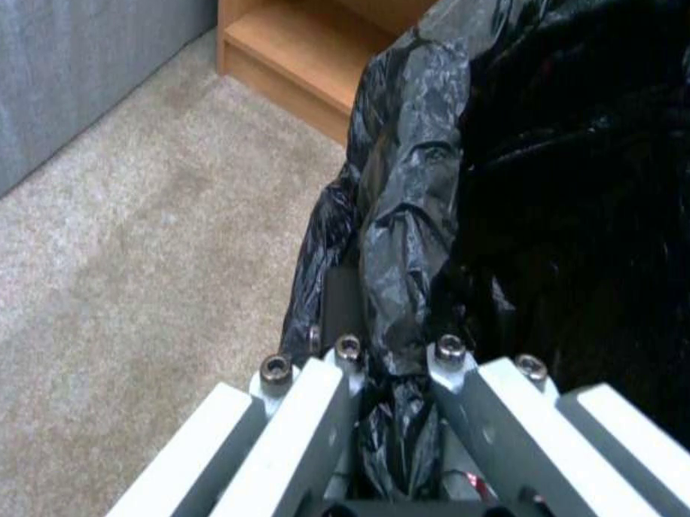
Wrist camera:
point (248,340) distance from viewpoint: 0.439 m
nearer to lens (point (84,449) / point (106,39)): point (84,449)
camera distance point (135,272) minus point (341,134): -0.225 m
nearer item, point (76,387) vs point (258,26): point (76,387)
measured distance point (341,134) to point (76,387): 0.480 m
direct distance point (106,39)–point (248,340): 0.375 m
